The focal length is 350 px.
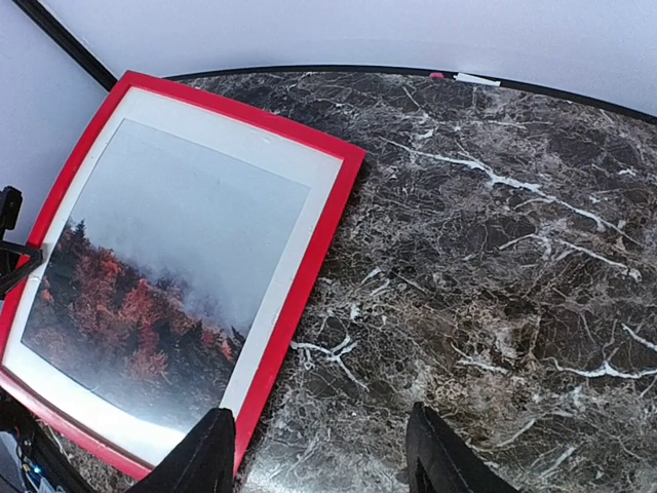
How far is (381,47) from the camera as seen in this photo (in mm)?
437

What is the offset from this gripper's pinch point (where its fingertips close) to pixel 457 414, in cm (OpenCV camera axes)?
(12.5, 10.0, 18.5)

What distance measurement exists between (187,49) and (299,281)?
1.666 feet

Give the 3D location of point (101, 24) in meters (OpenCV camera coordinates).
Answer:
(-0.448, -0.458, 0.525)

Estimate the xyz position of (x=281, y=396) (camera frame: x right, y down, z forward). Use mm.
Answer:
(-38, 152, 334)

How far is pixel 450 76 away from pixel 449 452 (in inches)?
18.71

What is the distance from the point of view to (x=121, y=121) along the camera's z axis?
371mm

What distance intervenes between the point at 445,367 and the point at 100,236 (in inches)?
15.10

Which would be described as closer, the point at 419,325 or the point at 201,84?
the point at 419,325

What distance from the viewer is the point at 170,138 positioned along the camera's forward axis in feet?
1.226

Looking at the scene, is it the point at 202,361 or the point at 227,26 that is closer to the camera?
the point at 202,361

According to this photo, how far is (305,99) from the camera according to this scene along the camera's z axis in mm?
470

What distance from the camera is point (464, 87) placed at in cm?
39.6

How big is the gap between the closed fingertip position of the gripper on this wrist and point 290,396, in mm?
259

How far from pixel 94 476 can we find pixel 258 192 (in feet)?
1.529

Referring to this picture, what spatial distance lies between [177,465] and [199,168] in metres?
0.352

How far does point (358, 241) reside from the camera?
1.211 feet

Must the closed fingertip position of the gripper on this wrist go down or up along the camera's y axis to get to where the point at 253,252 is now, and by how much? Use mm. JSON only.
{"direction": "up", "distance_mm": 47}

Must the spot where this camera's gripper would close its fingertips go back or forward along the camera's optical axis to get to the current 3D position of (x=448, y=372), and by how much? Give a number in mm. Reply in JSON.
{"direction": "forward", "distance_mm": 202}

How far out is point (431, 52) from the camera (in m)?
0.412

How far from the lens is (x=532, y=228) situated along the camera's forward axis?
12.37 inches

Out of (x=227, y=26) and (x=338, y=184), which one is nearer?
(x=338, y=184)

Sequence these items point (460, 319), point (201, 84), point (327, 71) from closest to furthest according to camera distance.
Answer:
point (460, 319) → point (327, 71) → point (201, 84)

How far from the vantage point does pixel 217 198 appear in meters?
0.365

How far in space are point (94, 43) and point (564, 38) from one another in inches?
34.50

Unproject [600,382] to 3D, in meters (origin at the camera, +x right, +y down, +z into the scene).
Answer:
(0.264, 0.127, 0.240)

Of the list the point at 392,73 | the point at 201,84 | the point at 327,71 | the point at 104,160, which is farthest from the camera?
the point at 201,84
